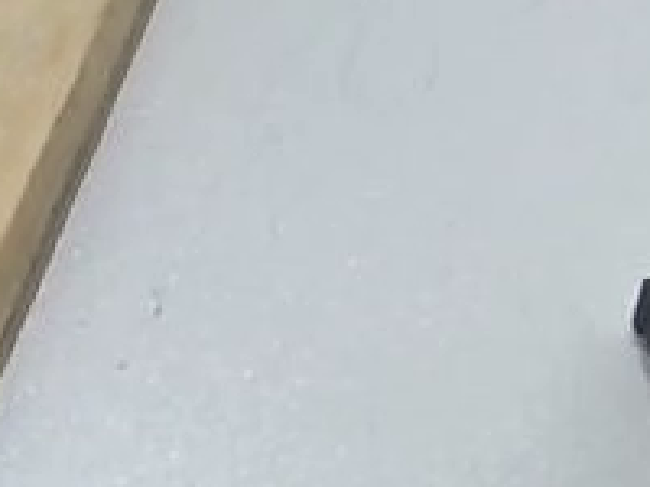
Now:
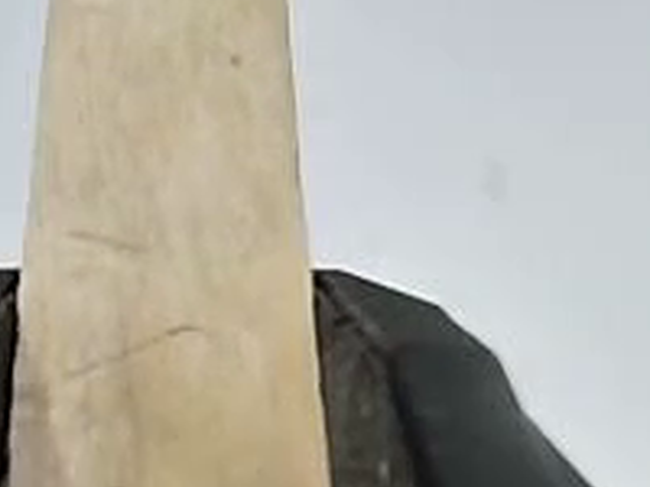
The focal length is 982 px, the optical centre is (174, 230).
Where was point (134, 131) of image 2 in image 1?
moved
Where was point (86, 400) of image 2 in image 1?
moved
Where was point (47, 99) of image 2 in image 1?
moved
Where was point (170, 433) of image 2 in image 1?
moved
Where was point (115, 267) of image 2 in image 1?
moved
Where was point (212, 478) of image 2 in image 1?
moved
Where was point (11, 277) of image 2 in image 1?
on the gripper
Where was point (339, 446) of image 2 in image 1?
on the gripper
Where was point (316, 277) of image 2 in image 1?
on the gripper
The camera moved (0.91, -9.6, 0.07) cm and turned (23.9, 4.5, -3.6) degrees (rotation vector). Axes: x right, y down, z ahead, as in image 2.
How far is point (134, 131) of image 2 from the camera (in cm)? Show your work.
Match in image 1: it moved, so can't triangulate
Estimated depth ~ 10.4 cm
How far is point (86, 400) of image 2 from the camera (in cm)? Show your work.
Match in image 1: it moved, so can't triangulate
Estimated depth ~ 8.7 cm
